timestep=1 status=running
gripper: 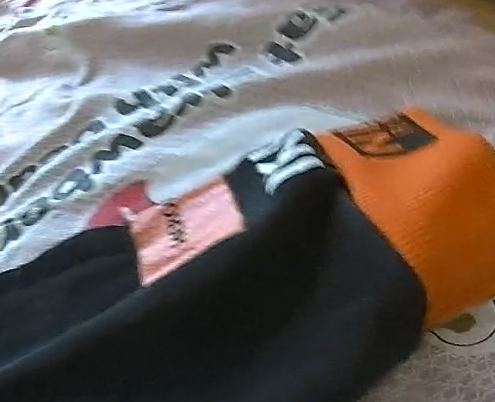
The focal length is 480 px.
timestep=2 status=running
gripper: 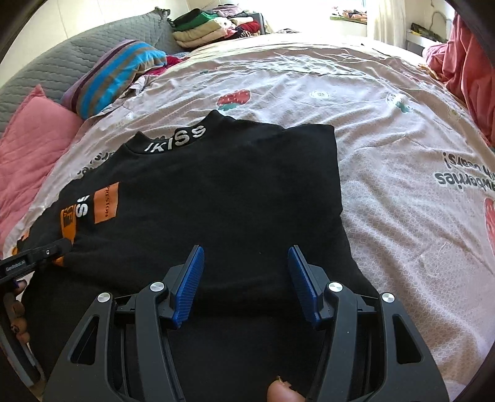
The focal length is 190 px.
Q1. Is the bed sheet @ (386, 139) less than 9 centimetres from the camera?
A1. nope

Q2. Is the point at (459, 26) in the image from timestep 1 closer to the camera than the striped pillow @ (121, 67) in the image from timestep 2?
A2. yep

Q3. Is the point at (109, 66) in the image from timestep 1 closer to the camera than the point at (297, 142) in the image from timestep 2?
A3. nope

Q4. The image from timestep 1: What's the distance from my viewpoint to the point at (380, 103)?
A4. 19.3 centimetres

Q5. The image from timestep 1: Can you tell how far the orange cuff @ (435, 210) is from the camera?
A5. 12.2 centimetres

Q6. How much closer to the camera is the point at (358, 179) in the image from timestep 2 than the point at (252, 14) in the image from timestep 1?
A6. 10.4 centimetres

